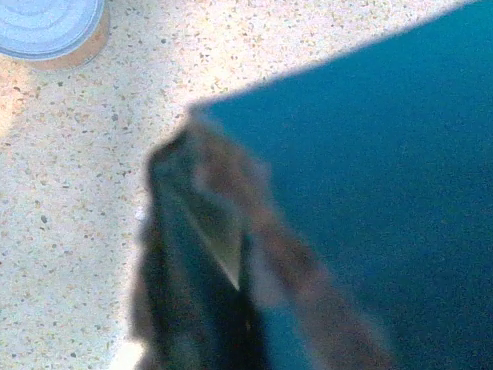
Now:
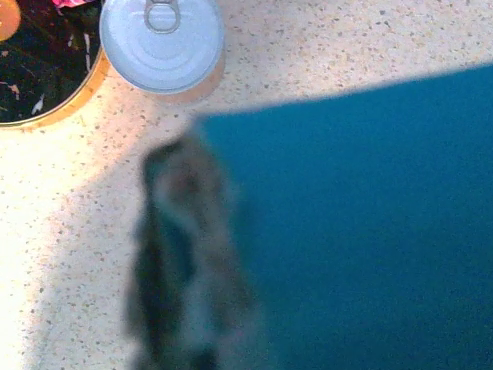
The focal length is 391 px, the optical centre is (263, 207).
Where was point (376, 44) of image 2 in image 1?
out of view
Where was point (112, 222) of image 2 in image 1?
[3, 219]
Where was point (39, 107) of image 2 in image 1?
out of view
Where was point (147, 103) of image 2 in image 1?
[19, 71]
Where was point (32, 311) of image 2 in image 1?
out of view
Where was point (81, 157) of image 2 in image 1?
out of view
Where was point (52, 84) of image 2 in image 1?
out of view
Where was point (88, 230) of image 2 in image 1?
out of view
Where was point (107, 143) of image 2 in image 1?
out of view
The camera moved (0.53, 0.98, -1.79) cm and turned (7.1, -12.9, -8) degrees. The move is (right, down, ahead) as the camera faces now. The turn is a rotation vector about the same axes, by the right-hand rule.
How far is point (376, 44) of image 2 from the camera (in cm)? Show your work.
In image 1: out of view, so can't triangulate
Depth by eye ≈ 31.1 cm
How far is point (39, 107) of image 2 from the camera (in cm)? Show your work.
In image 1: out of view, so can't triangulate
Depth by eye ≈ 27.6 cm
